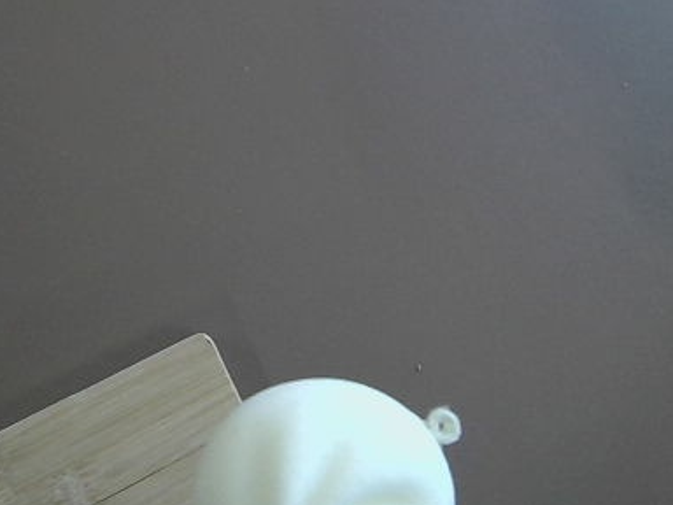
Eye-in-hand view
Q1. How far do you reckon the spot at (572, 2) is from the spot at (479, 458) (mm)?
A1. 201 mm

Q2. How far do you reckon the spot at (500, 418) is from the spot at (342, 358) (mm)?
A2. 69 mm

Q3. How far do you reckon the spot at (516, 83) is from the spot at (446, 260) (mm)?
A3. 84 mm

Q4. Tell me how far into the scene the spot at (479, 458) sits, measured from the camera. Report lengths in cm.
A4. 32.9 cm

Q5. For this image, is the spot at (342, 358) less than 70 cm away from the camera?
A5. yes

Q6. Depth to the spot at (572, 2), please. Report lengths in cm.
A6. 36.6 cm

